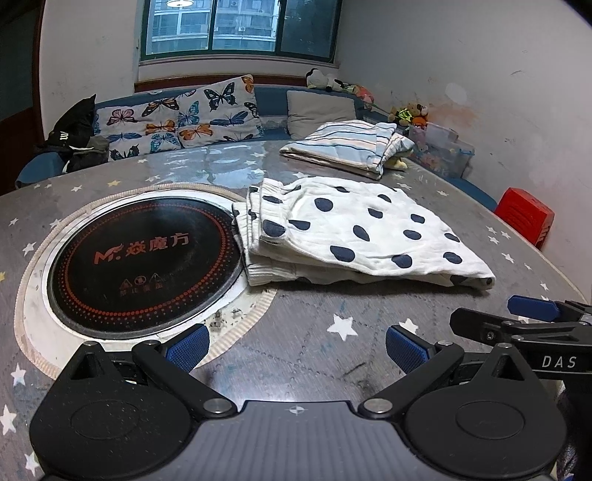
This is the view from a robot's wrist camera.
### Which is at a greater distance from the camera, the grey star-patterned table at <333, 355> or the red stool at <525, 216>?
the red stool

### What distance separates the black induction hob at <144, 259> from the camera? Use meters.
0.249 metres

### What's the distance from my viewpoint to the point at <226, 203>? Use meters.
0.352 metres

